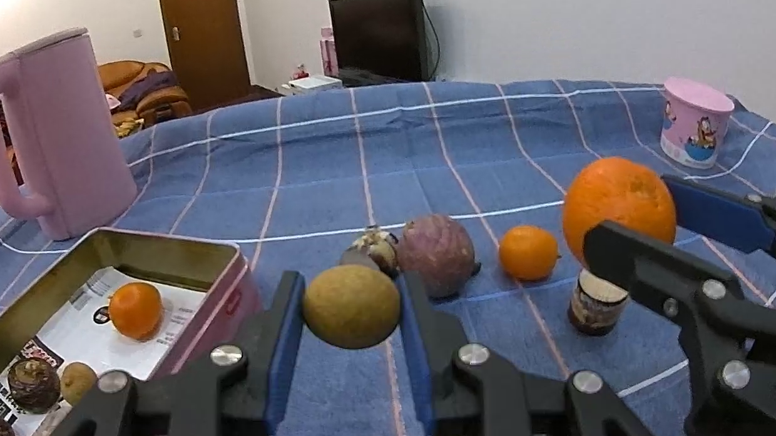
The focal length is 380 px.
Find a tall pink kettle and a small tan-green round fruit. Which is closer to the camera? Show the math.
Tall pink kettle: pixel (71, 157), depth ≈ 32.2 cm
Small tan-green round fruit: pixel (352, 304), depth ≈ 10.2 cm
Comparison: 10.2 < 32.2
Answer: small tan-green round fruit
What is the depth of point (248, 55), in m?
4.261
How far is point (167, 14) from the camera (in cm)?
357.0
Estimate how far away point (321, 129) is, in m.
0.428
